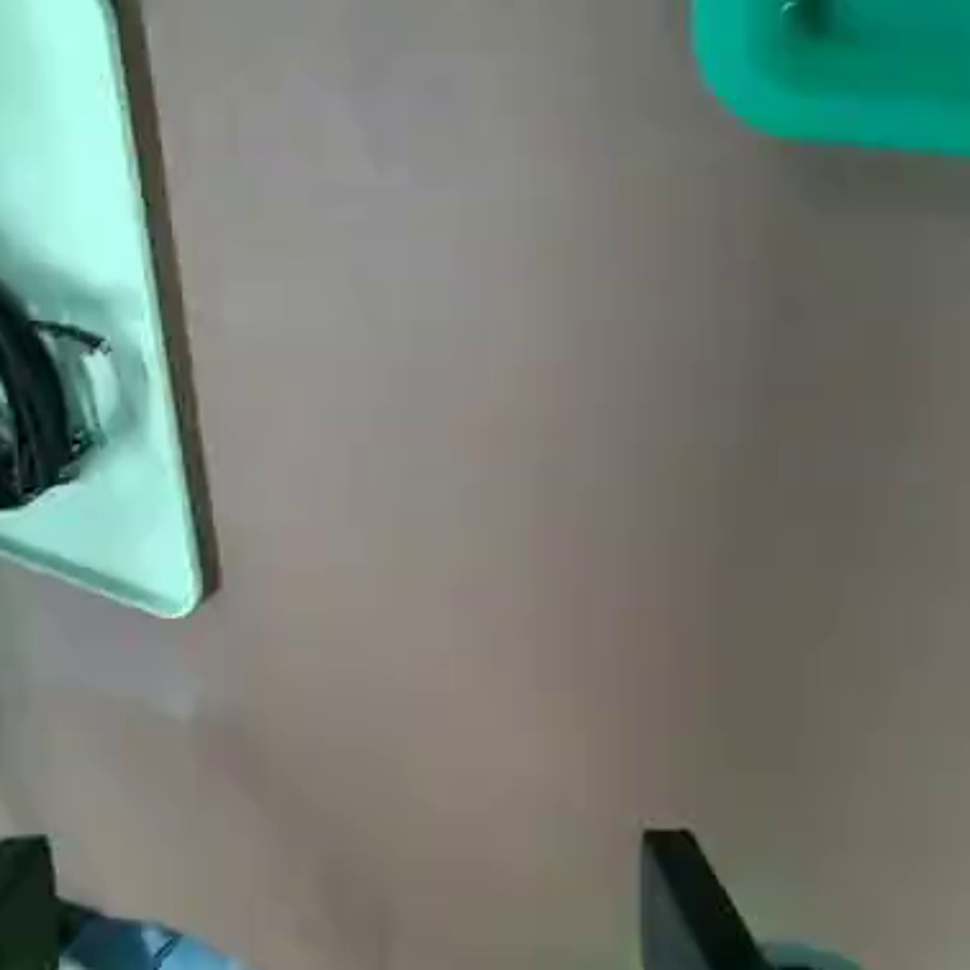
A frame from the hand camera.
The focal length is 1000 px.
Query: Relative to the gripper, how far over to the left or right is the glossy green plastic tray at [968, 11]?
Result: right: 173 mm
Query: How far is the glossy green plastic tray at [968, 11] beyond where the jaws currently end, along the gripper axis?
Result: approx. 159 mm
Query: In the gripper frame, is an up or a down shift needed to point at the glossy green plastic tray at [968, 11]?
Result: up
